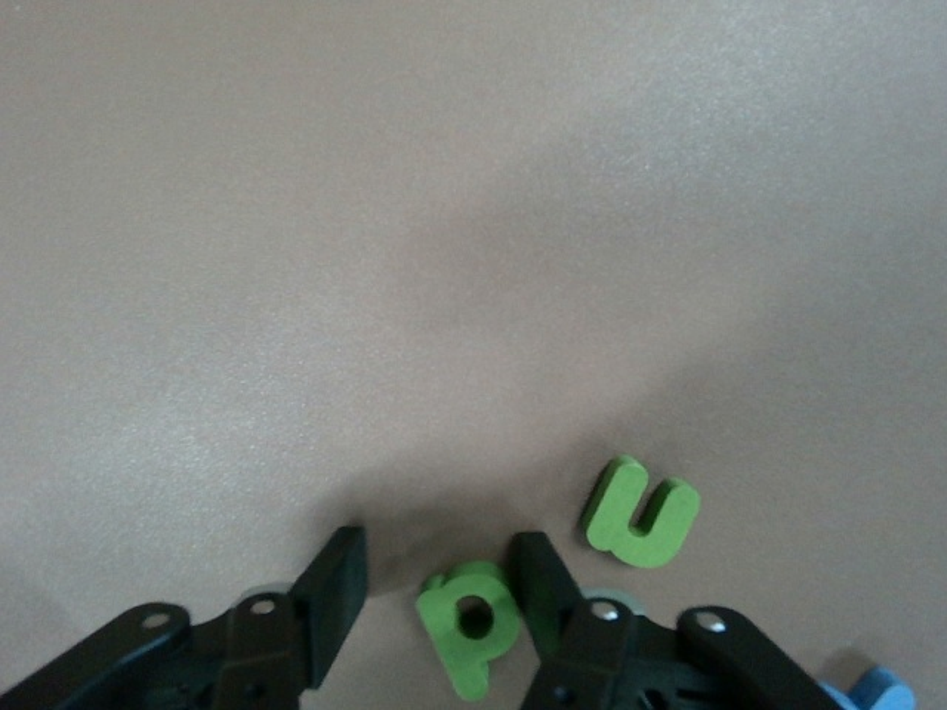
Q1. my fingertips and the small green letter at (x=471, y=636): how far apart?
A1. Close to 0.020 m.

